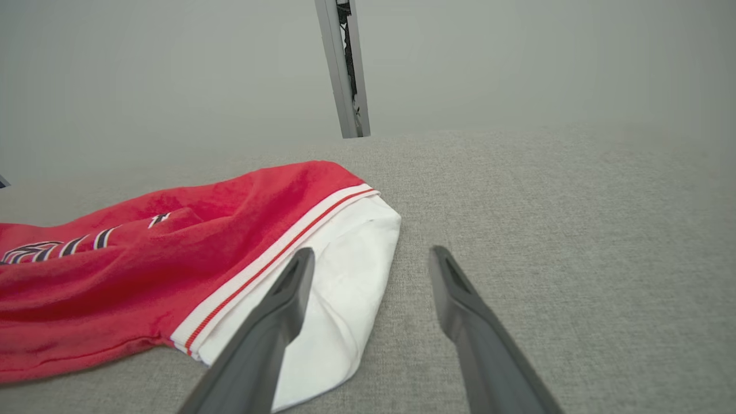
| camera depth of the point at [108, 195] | 325mm |
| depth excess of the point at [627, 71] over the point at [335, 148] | 185mm |
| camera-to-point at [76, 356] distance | 139mm |
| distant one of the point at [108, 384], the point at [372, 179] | the point at [372, 179] |
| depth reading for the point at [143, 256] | 150mm |
